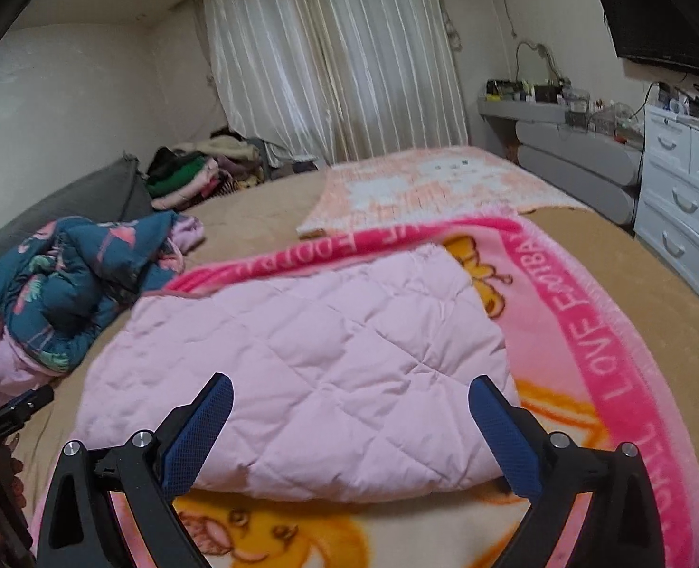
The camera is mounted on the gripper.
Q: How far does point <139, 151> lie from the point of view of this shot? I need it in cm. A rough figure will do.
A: Maybe 184 cm.
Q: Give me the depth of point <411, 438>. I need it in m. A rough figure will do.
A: I'd say 0.19 m.
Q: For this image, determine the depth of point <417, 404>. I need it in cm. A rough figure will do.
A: About 21 cm.
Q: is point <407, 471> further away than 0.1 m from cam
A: yes
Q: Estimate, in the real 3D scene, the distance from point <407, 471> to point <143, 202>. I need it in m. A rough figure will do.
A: I get 2.26 m.
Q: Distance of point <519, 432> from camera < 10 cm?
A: yes
